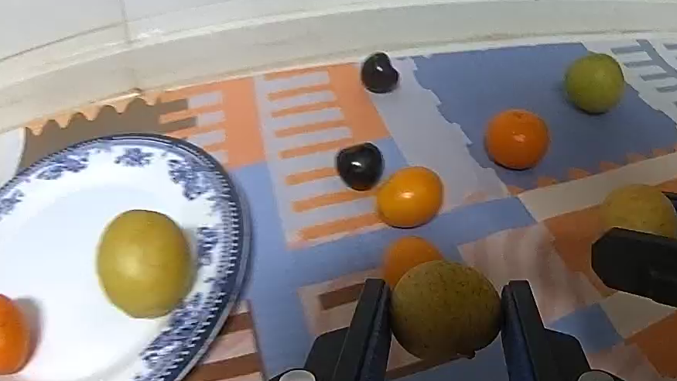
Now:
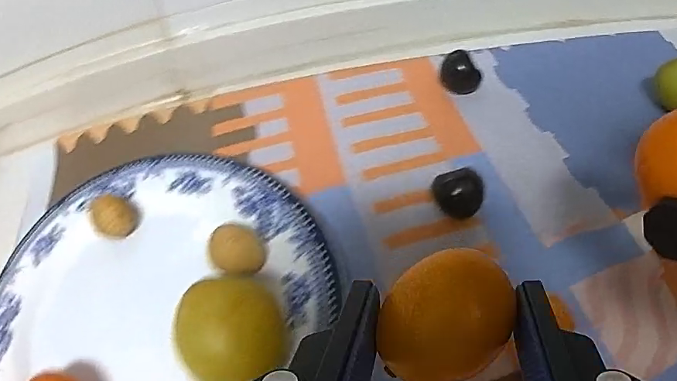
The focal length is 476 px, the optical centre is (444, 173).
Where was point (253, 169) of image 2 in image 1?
[187, 146]
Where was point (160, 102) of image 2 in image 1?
[118, 97]
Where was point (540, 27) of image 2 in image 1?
[465, 40]
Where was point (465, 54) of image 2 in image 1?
[385, 57]
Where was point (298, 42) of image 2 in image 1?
[241, 47]
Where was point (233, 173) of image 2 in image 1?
[170, 149]
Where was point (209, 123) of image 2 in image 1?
[157, 113]
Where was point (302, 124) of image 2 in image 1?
[235, 115]
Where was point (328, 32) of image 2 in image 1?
[267, 40]
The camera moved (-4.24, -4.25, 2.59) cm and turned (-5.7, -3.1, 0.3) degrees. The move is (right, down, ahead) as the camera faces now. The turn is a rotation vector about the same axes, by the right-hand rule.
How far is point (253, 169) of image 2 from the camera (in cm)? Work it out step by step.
Same point in image 1: (187, 146)
Lens distortion: too large to triangulate
Estimated depth ≈ 25.2 cm
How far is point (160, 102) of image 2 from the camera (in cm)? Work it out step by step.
Same point in image 1: (118, 97)
Lens distortion: too large to triangulate
Estimated depth ≈ 30.6 cm
